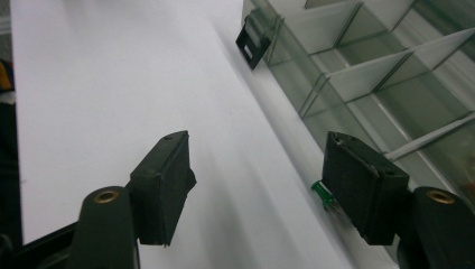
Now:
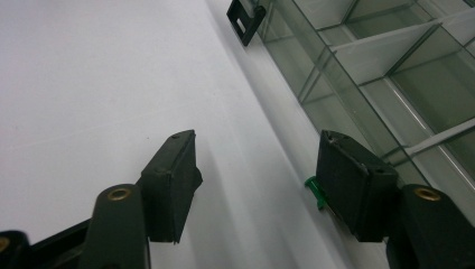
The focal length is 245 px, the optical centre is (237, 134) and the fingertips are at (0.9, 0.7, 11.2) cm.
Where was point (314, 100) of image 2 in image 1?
[312, 114]
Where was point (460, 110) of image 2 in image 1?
[433, 120]
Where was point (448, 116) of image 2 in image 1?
[425, 124]
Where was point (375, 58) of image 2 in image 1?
[363, 79]
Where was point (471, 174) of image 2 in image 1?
[446, 176]
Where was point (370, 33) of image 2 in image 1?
[357, 55]
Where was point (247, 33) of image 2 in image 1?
[253, 59]
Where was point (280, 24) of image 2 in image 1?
[281, 50]
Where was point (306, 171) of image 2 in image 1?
[309, 177]
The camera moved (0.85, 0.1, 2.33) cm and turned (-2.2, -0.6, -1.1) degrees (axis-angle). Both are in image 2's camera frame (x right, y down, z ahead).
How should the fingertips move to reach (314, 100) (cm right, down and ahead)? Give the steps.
Same point in image 1: (312, 114)
Lens distortion: small
Without the rotation = (312, 114) rotated by (2.2, 0.6, 1.1) degrees = (316, 106)
Parallax in y = 106 − 100 = 6 px, too small to triangulate
Depth by eye ≈ 12.1 cm
Right of the camera = (x − centre x) × depth ÷ focal length = (314 − 237) × 12.1 ÷ 245 = 3.8 cm
Down from the camera = (y − centre y) × depth ÷ focal length = (100 − 134) × 12.1 ÷ 245 = -1.7 cm
From the fingertips = (right, down, depth) − fingertips = (3.8, -1.7, 12.1) − (0.9, 0.7, 11.2) = (2.9, -2.4, 0.9) cm
Between the fingers? no
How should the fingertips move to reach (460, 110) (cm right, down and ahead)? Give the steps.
Same point in image 1: (433, 120)
Lens distortion: small
Without the rotation = (433, 120) rotated by (2.2, 0.6, 1.1) degrees = (438, 114)
Parallax in x = 438 − 460 = -22 px
Pixels from centre = 438 − 237 = 201 px
Depth = (focal length × move right − pixels from centre × move ahead) ÷ parallax = (245 × 0.85 − 201 × 2.33) ÷ (-22) = (208.25 − 468.33) ÷ (-22) = -260.08 ÷ (-22) = 11.8 cm
Right of the camera ≈ 10.9 cm
Down from the camera ≈ -1.2 cm
From the fingertips = (right, down, depth) − fingertips = (10.9, -1.2, 11.8) − (0.9, 0.7, 11.2) = (10.0, -1.9, 0.6) cm
Between the fingers? no
